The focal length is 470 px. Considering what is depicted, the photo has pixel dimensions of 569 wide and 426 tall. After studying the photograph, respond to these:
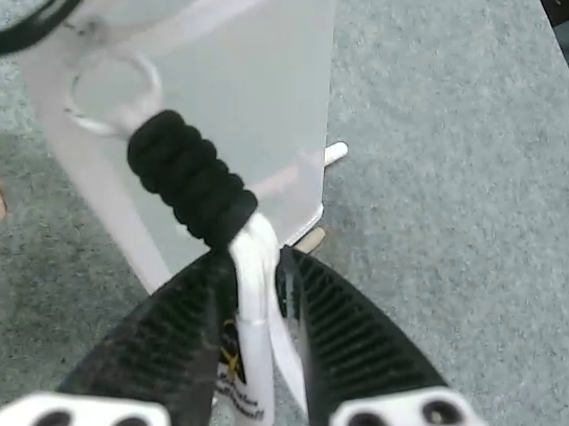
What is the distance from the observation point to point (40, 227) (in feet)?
0.950

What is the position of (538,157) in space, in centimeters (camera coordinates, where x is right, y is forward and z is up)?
(23.5, 43.8, 5.2)

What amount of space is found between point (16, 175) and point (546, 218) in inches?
16.65

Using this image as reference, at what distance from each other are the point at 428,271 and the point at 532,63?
0.243 meters

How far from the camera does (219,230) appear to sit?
124 millimetres

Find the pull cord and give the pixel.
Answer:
[188, 182]

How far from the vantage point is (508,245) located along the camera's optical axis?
409 mm

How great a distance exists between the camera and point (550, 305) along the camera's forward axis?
414 mm

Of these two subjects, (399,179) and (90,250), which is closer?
(90,250)

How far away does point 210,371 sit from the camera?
0.325 feet

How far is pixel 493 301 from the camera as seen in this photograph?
1.292 ft

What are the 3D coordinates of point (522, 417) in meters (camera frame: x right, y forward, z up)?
(0.190, 0.385, -0.163)

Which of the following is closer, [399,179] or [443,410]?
[443,410]

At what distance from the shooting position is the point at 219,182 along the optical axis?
0.125m

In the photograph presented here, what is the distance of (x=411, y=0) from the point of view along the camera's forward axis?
1.368 ft

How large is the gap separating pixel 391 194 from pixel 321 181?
0.063 m

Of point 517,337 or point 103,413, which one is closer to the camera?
point 103,413
